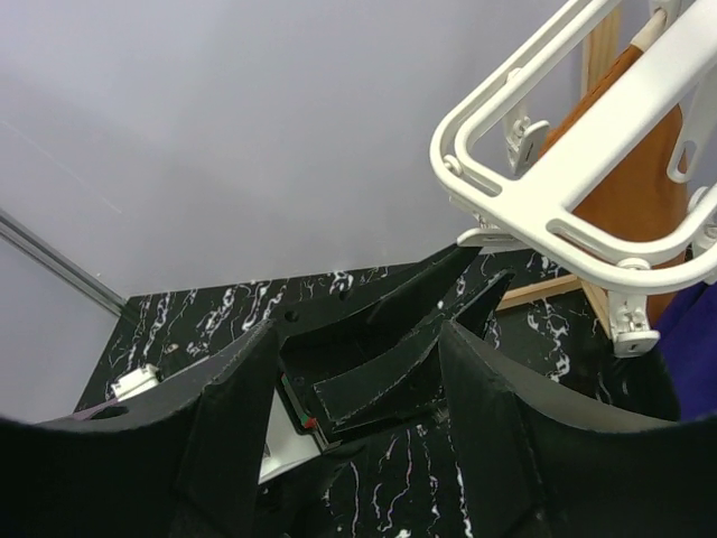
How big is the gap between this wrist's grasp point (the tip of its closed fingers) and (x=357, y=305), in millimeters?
84

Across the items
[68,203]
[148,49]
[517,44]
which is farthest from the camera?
[68,203]

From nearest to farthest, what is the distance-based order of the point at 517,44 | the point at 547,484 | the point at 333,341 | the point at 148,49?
the point at 547,484 < the point at 333,341 < the point at 517,44 < the point at 148,49

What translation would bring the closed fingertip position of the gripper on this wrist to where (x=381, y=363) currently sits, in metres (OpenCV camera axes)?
(0.011, 0.024, 0.063)

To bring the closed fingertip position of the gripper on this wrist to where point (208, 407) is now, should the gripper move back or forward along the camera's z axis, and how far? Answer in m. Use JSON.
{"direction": "back", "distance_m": 0.066}

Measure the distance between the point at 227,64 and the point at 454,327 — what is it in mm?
482

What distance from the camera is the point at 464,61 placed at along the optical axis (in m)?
0.472

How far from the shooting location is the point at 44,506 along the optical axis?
46 mm

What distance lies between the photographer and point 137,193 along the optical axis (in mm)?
686

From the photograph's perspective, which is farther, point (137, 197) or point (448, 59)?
point (137, 197)

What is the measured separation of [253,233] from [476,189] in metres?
0.600

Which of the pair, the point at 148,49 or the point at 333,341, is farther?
the point at 148,49

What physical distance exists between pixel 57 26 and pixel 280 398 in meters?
0.524

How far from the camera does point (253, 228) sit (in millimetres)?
730

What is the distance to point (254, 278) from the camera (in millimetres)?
853

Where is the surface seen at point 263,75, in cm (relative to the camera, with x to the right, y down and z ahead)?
(-11.5, -22.9, 50.5)

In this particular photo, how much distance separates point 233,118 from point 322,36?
0.161 meters

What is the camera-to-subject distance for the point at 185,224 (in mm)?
738

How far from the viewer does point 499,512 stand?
0.086 meters

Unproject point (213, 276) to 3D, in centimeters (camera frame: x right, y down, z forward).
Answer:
(-29.3, 0.5, 86.0)

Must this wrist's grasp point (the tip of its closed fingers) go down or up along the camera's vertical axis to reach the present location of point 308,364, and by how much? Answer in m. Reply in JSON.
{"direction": "down", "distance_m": 0.027}

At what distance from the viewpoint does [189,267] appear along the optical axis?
0.845 metres

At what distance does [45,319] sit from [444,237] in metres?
0.759

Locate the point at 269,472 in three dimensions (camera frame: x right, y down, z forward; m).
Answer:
(-0.046, 0.098, 0.216)

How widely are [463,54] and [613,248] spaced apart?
376 millimetres

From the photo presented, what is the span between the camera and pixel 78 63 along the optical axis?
0.515 meters

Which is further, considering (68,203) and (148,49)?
(68,203)
